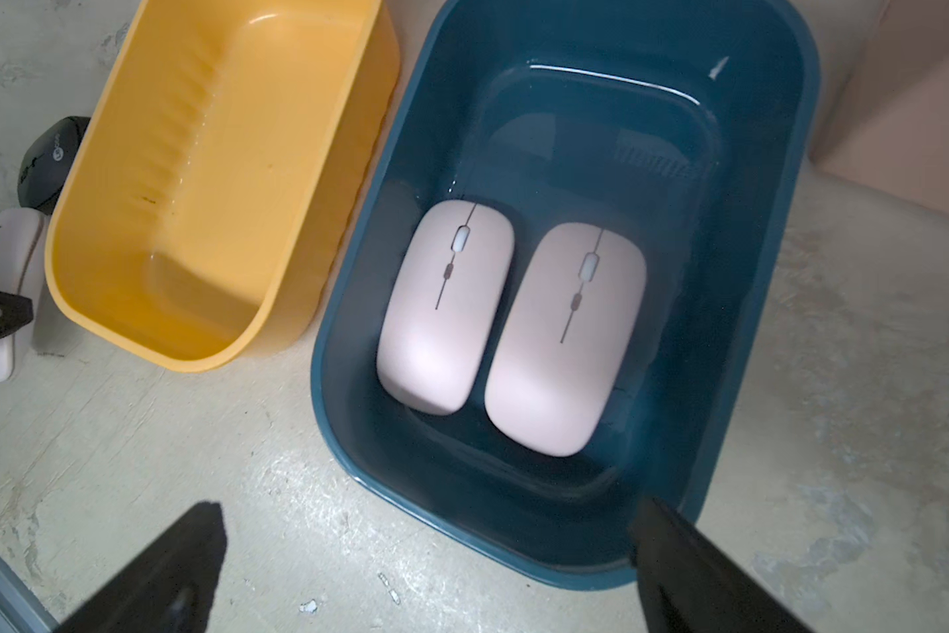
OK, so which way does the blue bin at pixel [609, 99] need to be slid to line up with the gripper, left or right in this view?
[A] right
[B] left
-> B
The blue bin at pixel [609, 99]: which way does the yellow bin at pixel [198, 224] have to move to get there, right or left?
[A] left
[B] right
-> B
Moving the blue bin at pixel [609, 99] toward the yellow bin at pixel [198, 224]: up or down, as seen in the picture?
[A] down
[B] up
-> A
